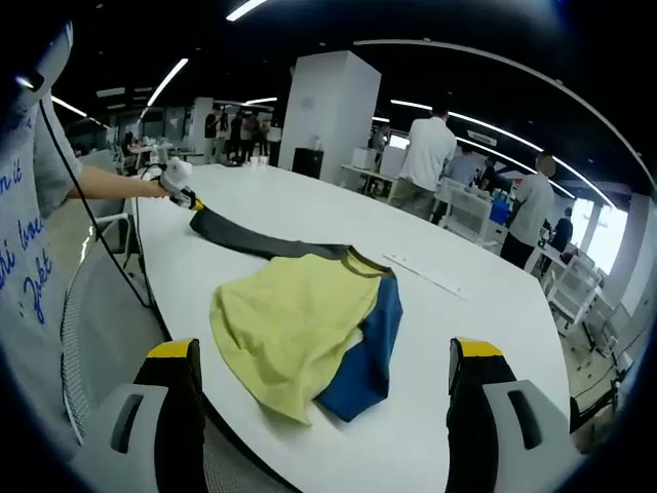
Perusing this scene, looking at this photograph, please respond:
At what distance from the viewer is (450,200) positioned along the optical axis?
5.692 feet

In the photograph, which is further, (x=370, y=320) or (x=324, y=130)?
(x=324, y=130)

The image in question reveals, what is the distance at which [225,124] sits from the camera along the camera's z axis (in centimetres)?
413.5

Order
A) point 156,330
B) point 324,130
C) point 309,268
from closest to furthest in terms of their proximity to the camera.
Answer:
point 156,330, point 309,268, point 324,130

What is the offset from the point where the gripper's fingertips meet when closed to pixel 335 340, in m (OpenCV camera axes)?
(0.004, 0.082, 0.172)

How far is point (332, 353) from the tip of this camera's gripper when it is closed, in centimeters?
19.5

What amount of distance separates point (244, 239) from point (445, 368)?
22.02 inches

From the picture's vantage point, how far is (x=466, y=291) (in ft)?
1.753

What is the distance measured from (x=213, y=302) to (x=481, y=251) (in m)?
1.104

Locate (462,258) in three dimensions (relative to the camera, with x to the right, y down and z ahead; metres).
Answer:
(0.545, 0.044, 0.738)

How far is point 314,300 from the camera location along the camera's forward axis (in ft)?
1.328

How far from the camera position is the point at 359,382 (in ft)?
0.865

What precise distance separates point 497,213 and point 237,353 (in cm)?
254.0

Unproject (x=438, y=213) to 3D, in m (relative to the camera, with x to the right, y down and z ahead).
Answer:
(1.264, -0.377, 2.157)

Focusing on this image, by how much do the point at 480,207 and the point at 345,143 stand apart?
7.106 feet

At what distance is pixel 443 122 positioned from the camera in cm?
160.4

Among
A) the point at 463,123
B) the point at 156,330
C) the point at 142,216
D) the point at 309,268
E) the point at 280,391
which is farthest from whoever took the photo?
the point at 463,123

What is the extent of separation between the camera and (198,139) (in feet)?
14.311

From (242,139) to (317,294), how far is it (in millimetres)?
5043

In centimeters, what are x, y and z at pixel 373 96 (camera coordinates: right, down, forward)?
(79.7, -249.0, 289.3)

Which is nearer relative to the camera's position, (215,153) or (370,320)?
(370,320)

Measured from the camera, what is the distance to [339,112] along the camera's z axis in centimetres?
258.2

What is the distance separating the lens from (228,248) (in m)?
0.527

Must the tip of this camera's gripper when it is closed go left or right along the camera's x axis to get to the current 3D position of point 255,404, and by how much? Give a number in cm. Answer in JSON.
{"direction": "left", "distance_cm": 10.1}

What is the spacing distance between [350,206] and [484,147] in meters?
5.500

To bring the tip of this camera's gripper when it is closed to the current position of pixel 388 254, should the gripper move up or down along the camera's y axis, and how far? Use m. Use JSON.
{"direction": "up", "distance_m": 0.033}
